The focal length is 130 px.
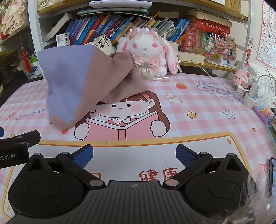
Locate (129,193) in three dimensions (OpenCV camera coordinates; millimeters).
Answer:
(-2, 35, 50)

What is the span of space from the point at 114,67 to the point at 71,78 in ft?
0.416

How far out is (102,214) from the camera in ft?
0.117

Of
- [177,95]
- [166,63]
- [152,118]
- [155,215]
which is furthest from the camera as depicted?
[166,63]

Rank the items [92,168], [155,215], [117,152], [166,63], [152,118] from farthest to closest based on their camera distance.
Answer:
[166,63]
[152,118]
[117,152]
[92,168]
[155,215]

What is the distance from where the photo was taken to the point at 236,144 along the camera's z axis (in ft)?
0.719

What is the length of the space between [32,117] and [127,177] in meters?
0.329

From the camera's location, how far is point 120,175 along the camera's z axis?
19.2cm

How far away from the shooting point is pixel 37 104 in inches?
13.70

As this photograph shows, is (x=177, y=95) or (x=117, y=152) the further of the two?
(x=177, y=95)

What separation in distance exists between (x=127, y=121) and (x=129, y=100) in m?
0.078

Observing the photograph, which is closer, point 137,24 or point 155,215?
point 155,215

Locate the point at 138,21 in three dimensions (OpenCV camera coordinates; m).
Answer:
(0.023, -0.394, 0.442)

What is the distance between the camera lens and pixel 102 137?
253 mm

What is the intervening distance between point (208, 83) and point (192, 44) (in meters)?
0.195

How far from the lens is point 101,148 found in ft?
0.762

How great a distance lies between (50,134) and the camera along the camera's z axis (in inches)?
10.05

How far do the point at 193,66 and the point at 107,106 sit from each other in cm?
40.0

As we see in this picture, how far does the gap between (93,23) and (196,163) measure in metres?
0.594

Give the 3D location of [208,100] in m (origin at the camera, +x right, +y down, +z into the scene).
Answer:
(0.230, -0.044, 0.343)

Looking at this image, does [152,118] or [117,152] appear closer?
[117,152]

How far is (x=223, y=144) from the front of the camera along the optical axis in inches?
8.85

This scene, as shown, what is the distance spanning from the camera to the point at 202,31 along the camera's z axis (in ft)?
1.387
